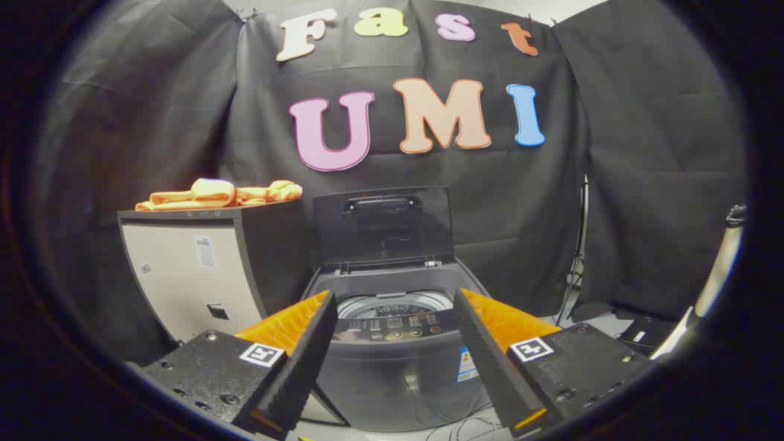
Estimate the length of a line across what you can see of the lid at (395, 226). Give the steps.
True size ≈ 36.1 cm
Opposite edges: (316, 231), (450, 223)
Size in pixels = √((450 − 316)² + (231 − 223)²) = 134 px
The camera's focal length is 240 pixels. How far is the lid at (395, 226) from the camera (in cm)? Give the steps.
Distance = focal length × true size / size in pixels = 240 × 36.1 / 134 = 64.7 cm
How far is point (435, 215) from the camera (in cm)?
64.5
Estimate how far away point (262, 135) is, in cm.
73.2
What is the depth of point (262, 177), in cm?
74.8
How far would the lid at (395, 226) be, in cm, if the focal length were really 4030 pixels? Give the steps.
Distance = focal length × true size / size in pixels = 4030 × 36.1 / 134 = 1085.7 cm
